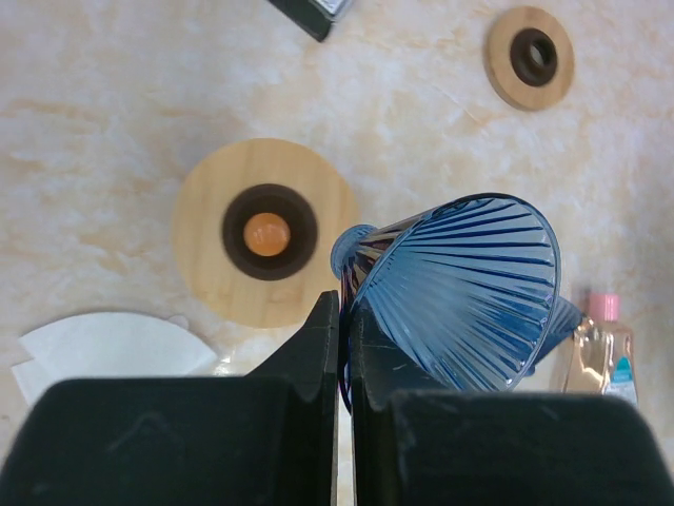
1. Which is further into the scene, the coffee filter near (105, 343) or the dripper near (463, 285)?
The coffee filter.
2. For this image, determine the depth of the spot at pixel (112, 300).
36 cm.
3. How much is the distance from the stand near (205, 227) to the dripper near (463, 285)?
15 cm.
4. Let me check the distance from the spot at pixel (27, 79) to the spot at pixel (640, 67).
70 cm.
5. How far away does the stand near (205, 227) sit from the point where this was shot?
25 cm.
